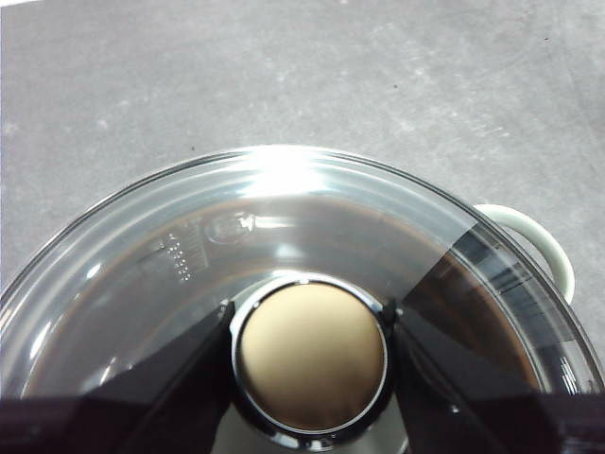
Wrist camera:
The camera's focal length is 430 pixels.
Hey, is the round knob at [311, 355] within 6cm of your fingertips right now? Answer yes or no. yes
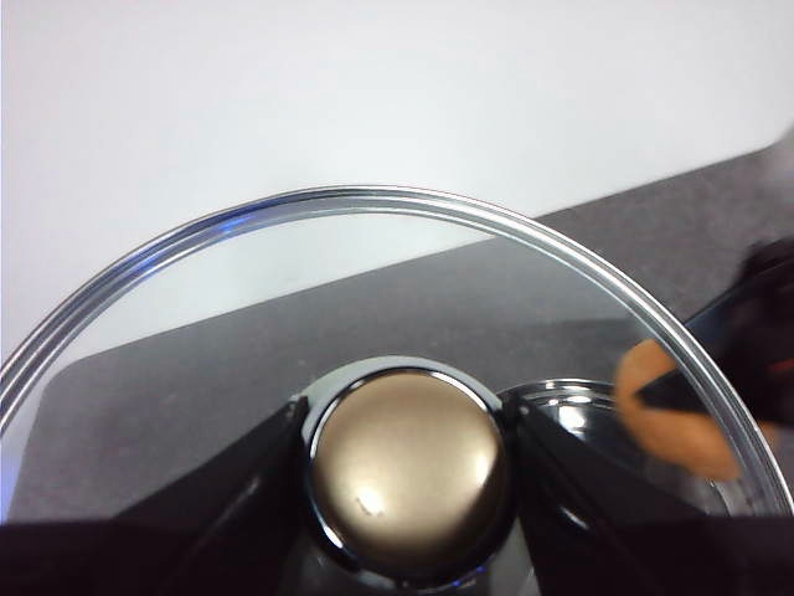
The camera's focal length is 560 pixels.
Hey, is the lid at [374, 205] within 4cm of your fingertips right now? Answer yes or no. no
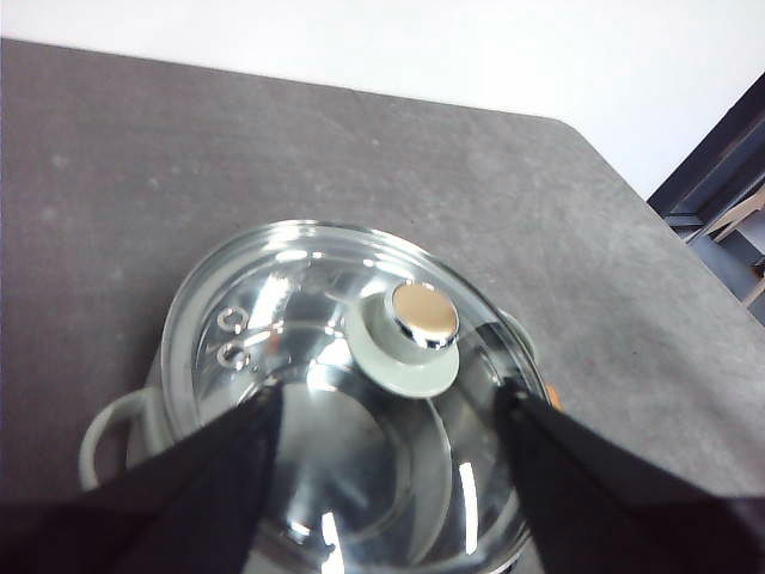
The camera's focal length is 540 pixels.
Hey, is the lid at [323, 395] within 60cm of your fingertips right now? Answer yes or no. yes
